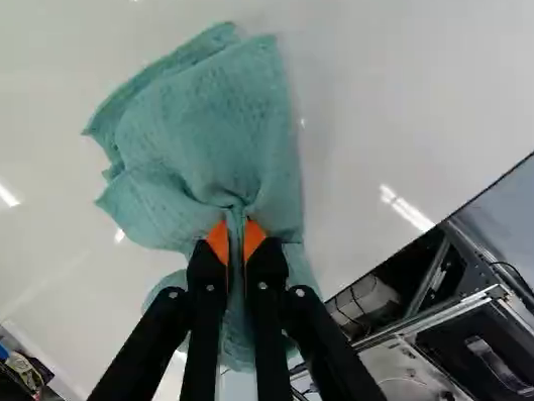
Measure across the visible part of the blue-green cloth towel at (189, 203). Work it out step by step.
Actual size ≈ 15.0 cm
Endpoints: (112, 217), (300, 185)
Size in pixels = √((300 - 112)² + (217 - 185)²) = 191 px
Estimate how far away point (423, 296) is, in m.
0.450
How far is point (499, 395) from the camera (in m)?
0.437
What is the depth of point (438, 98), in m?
0.139
